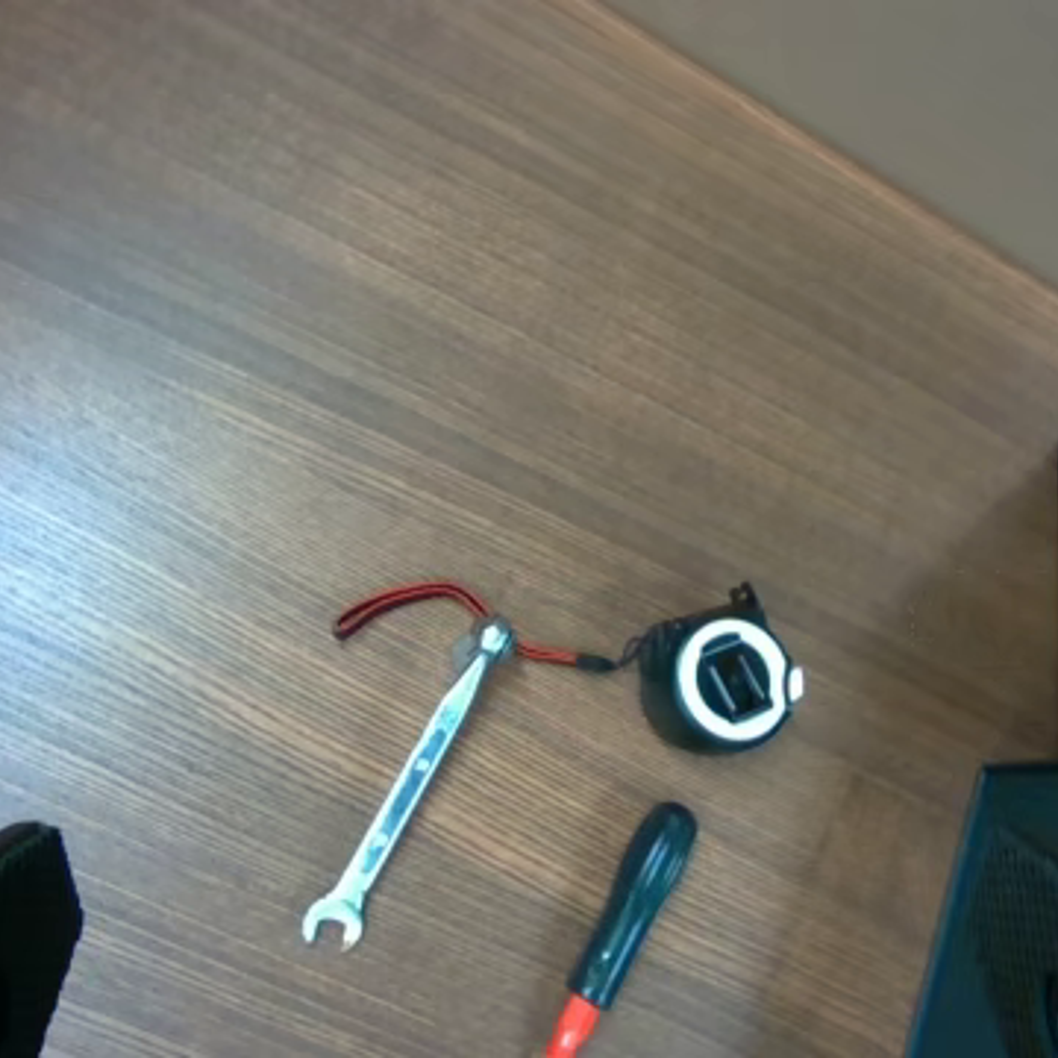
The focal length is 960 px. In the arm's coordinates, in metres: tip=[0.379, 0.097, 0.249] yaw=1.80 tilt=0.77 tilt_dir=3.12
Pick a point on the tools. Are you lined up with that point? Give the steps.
Tools: at (621, 918)
Going straight down, the gripper lands at: (352, 823)
Gap right in the picture ≈ 0.097 m
Gap up in the picture ≈ -0.033 m
Picture right, in the arm's axes = (cos(yaw), sin(yaw)) = (cos(1.80), sin(1.80)) = (-0.227, 0.974)
Picture up, in the arm's axes = (-sin(yaw), cos(yaw)) = (-0.974, -0.227)
Move = gap right × picture right + gap up × picture up = 0.097 × (-0.227, 0.974) + (-0.033) × (-0.974, -0.227) = (0.010, 0.102) m
Target = tip + move = (0.379, 0.097) + (0.010, 0.102) = (0.389, 0.199) m
Distance to move = √(0.010² + 0.102²) = 0.102 m
Lined up (within 0.02 m)? 0.102 ≥ 0.02, so no
